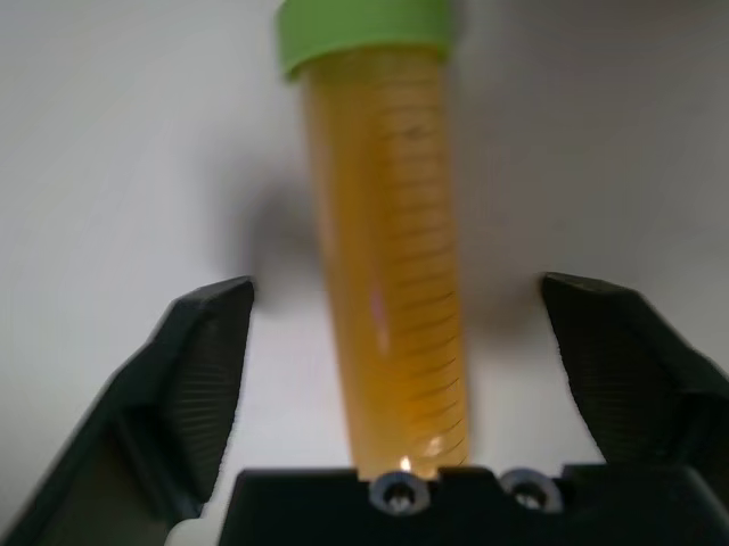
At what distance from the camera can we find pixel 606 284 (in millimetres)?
88

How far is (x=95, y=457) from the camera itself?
0.182ft

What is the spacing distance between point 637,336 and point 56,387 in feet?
0.470

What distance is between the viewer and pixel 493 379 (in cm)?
11.0

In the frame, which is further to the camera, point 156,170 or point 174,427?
point 156,170

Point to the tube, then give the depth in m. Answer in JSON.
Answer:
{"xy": [388, 240], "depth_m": 0.096}

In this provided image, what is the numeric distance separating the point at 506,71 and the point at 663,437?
0.251ft

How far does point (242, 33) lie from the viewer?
103 millimetres

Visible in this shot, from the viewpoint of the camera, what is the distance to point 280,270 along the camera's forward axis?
11.3cm

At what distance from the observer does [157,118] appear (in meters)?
0.108

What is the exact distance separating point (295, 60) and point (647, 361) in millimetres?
82

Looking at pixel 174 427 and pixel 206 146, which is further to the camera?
pixel 206 146

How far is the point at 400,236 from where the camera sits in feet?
0.314

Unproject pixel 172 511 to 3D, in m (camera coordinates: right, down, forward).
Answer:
(-0.028, 0.036, 0.068)

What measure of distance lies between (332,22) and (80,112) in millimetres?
70

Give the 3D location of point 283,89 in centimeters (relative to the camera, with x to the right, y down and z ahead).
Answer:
(-1.8, -4.3, 10.5)

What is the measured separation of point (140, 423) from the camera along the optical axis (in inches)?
2.45

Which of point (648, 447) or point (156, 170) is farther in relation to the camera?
point (156, 170)
